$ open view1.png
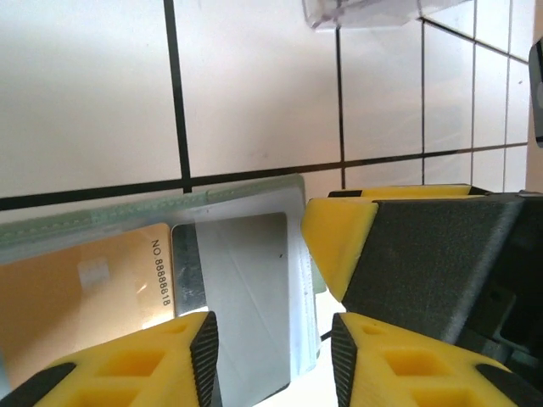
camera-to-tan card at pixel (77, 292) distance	106 millimetres
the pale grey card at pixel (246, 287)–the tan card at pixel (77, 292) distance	71 millimetres
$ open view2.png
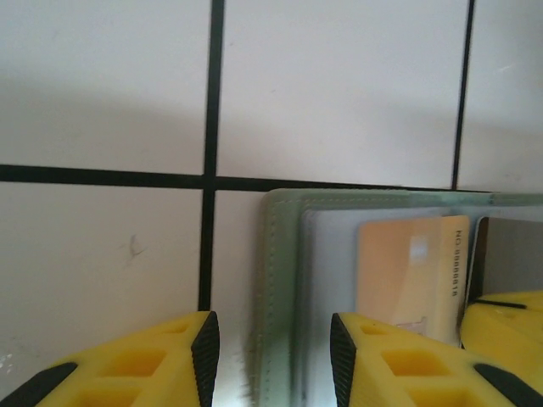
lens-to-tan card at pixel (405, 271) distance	114 millimetres
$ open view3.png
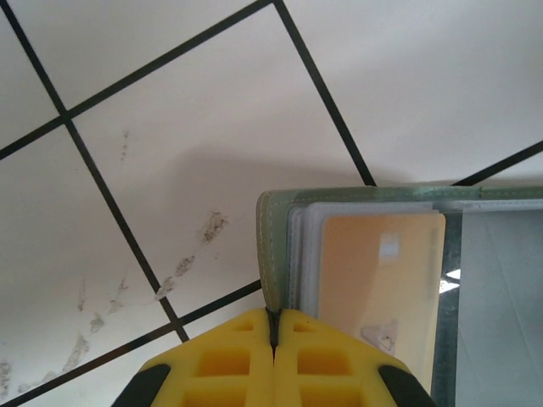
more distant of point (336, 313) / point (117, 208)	point (117, 208)
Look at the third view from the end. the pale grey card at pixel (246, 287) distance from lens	155 millimetres
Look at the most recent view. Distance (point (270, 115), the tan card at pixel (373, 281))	74 millimetres
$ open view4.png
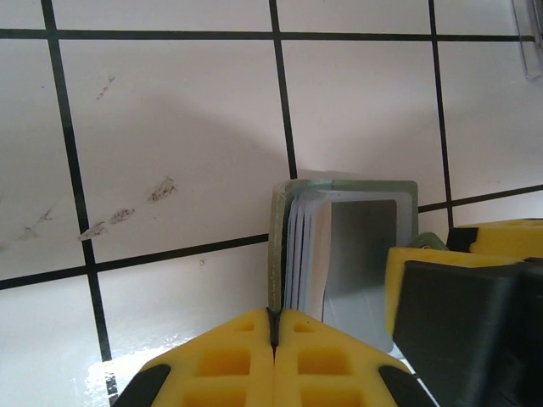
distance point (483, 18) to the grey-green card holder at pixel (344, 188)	146 millimetres
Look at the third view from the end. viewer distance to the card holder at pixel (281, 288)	104 millimetres
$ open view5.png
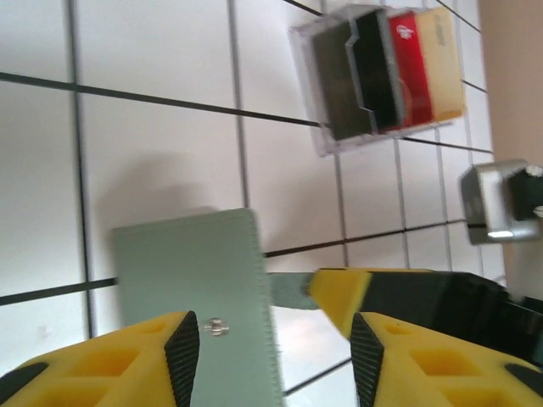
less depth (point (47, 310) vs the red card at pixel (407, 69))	point (47, 310)
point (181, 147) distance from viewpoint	202 millimetres
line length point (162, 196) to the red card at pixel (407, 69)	213 millimetres
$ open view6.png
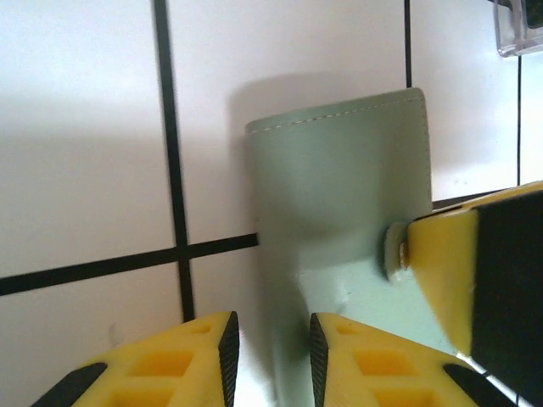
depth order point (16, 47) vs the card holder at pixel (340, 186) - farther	the card holder at pixel (340, 186)
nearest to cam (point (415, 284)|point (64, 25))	point (64, 25)
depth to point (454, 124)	156 millimetres
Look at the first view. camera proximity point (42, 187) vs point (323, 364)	point (42, 187)
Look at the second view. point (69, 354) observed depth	83 millimetres
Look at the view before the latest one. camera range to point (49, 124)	160 millimetres
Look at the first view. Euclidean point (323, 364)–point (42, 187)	174 millimetres
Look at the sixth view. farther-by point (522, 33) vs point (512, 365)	106 millimetres
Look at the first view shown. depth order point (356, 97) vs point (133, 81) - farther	point (356, 97)
